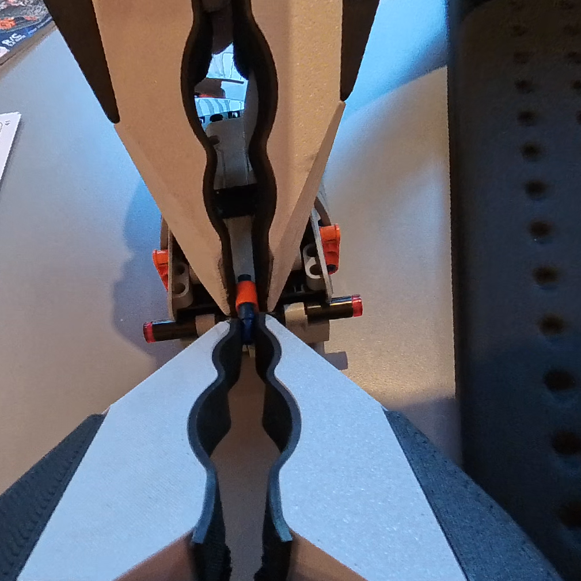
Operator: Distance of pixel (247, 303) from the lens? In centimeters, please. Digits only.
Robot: 14.8
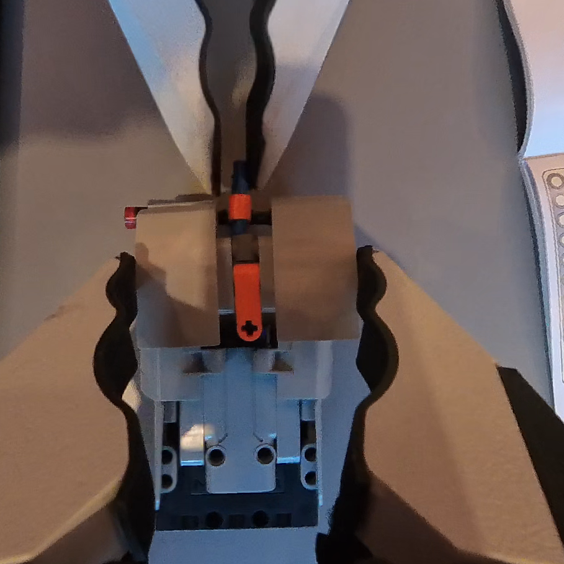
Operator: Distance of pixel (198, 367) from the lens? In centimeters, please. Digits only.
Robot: 15.5
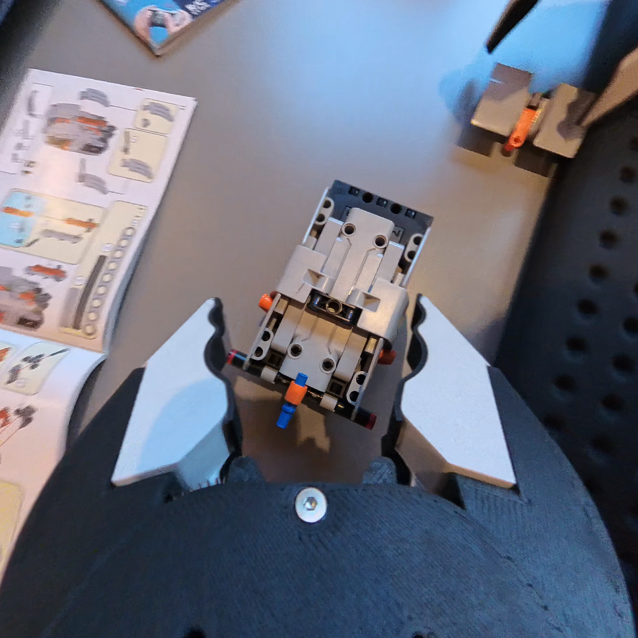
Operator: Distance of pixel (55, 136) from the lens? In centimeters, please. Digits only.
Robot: 18.6
